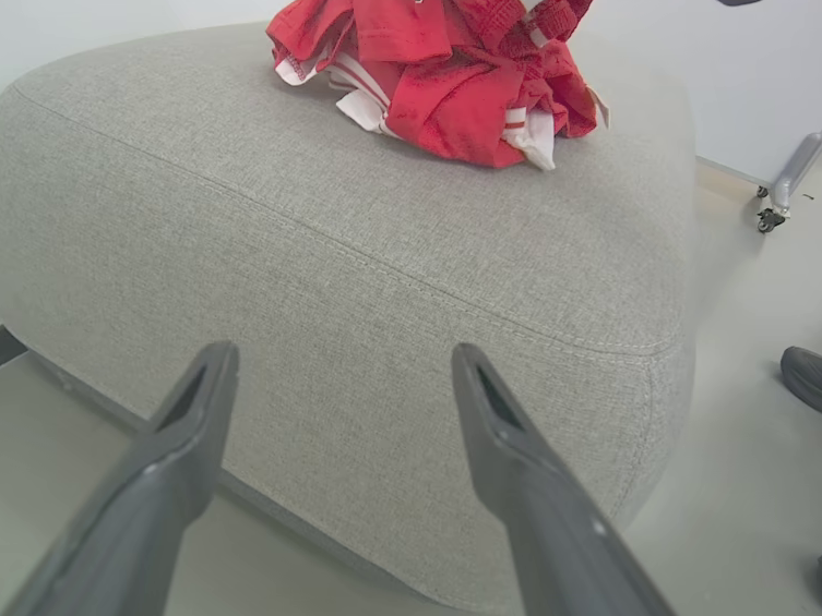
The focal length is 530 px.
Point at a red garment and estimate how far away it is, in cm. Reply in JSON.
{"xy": [436, 19], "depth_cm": 33.3}
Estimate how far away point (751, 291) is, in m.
1.086
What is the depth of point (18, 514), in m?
0.479
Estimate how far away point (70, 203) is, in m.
0.369
